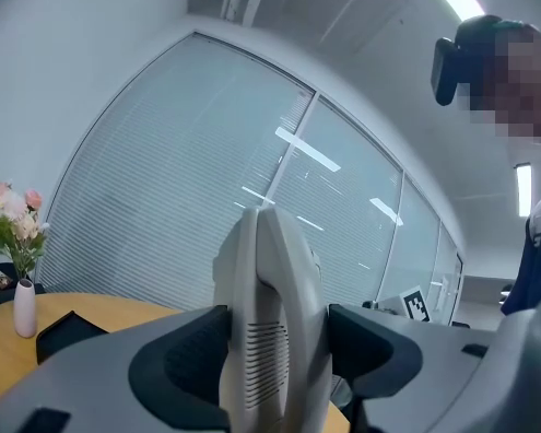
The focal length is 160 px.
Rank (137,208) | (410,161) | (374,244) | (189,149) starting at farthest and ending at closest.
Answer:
1. (410,161)
2. (374,244)
3. (189,149)
4. (137,208)

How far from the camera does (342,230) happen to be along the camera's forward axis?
102.1 cm

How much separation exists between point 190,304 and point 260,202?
627 millimetres

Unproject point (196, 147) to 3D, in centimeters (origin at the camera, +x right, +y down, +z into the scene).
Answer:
(-38.7, -36.4, 79.8)

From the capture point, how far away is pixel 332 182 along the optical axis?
104.4 cm

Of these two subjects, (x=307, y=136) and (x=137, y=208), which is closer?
(x=137, y=208)

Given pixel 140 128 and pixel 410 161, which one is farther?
pixel 410 161

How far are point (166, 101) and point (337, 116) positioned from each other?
46.59 inches

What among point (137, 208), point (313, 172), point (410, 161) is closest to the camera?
point (137, 208)

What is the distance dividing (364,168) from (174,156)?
1.288 m

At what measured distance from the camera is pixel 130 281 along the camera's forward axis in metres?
0.626

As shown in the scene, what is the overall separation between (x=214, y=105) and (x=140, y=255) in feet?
2.925

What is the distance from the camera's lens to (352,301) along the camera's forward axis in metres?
0.986

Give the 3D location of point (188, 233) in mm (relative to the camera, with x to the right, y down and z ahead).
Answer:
(-392, 77, 745)

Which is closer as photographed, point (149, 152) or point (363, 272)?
point (149, 152)

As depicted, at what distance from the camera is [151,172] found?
71.6cm

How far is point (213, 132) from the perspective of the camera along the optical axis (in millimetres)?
833

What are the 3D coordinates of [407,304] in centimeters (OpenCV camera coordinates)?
(18.9, 12.0, 16.8)

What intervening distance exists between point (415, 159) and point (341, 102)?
47.93 inches

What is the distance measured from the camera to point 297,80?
3.442ft

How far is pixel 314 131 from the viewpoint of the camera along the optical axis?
1048 mm

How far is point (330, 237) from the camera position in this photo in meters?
0.985

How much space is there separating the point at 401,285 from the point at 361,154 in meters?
1.234
